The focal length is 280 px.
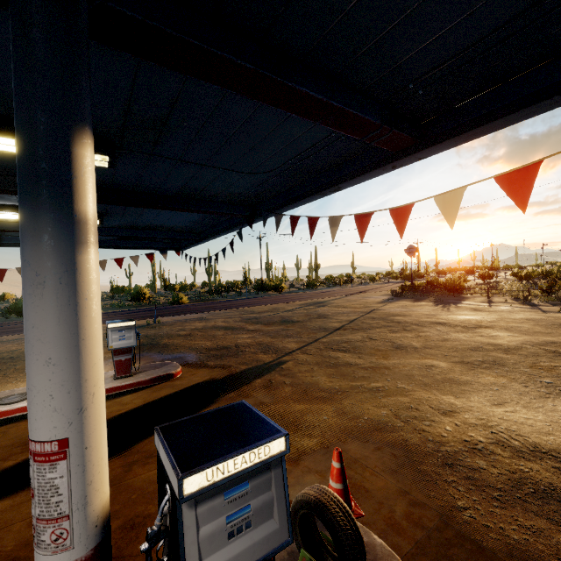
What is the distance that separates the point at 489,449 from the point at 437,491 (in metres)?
1.37

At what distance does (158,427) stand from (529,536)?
12.6ft

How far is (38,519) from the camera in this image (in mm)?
1148

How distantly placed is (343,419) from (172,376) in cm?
498

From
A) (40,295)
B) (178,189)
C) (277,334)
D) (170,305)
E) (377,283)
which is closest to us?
(40,295)

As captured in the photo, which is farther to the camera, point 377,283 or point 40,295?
point 377,283

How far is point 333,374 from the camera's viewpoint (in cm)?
780

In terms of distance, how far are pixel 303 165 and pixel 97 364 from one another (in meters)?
3.54

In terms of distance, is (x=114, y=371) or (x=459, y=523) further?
(x=114, y=371)

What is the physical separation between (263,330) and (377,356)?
6281 mm

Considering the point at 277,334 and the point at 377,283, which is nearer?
the point at 277,334

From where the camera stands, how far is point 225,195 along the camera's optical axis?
5172 millimetres

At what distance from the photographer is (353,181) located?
3805mm

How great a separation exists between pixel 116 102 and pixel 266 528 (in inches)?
135

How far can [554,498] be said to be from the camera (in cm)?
332

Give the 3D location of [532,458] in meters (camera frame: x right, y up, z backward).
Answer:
(3.60, -2.55, -4.00)

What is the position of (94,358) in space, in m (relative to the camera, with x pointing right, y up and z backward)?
(-0.84, -0.35, -1.26)

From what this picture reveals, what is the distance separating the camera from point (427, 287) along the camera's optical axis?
25.5 m

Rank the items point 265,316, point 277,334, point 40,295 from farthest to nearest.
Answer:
1. point 265,316
2. point 277,334
3. point 40,295

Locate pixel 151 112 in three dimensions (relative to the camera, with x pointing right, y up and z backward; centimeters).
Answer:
(-120, 155, -260)

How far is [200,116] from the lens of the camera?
2.68m

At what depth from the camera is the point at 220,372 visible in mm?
8344

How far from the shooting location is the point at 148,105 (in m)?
2.49
